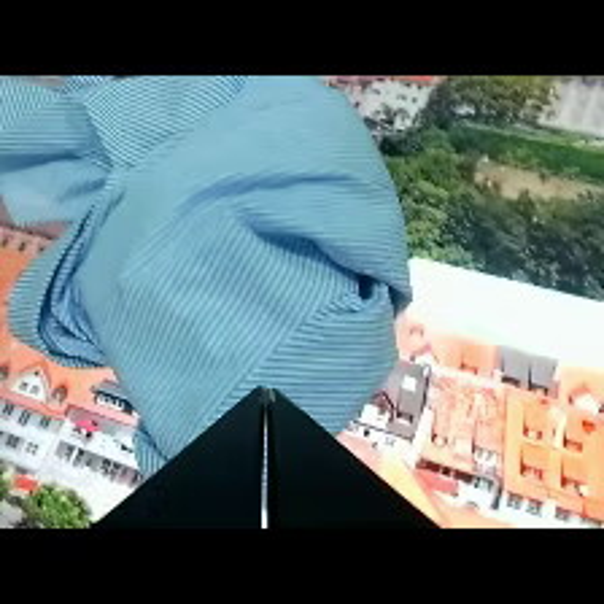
Depth of the spot at pixel [203, 486] from the viewer? Reply in plain English. -> The spot at pixel [203, 486] sits about 11.6 cm away.
Next, the distance between the spot at pixel [155, 484] and the spot at pixel [373, 494]. Reply in plain English. -> It comes to 4.1 cm.
Quick one: depth of the spot at pixel [155, 484]? Reply in plain English. -> Roughly 11.8 cm.
Where along the depth axis is the spot at pixel [206, 500], counting from the camera? Reply in plain English. -> Looks like 11.2 cm.
What is the depth value of the spot at pixel [208, 502]? Reply in plain English. -> Approximately 11.2 cm.
